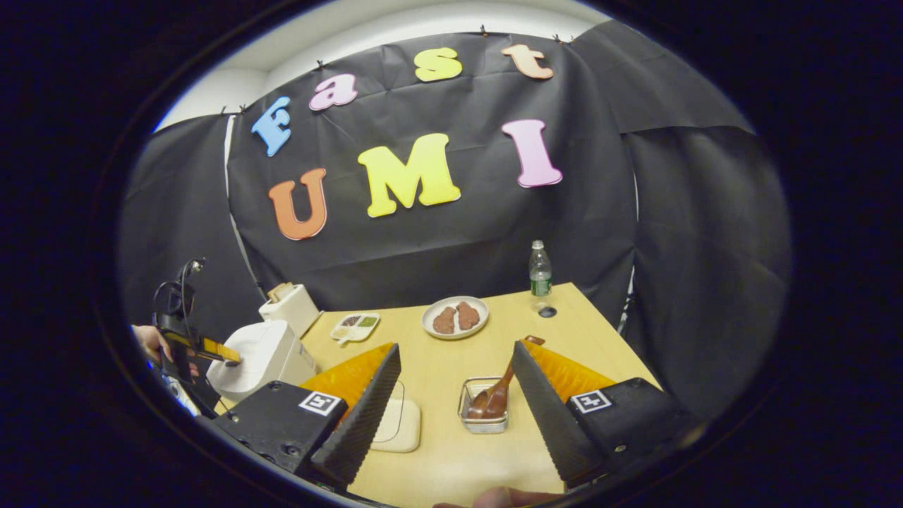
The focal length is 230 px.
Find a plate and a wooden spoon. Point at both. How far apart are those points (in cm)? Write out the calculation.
Plate: at (449, 302), depth ≈ 74.1 cm
Wooden spoon: at (490, 401), depth ≈ 27.7 cm
Gap across the image ≈ 10.5 cm
Depth gap = 74.1 - 27.7 = 46.4 cm
Distance = √(gap across the image² + depth gap²) = √(10.5² + 46.4²) = 47.6 cm
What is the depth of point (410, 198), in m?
0.799
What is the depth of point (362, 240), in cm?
83.1
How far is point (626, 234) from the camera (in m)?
0.765
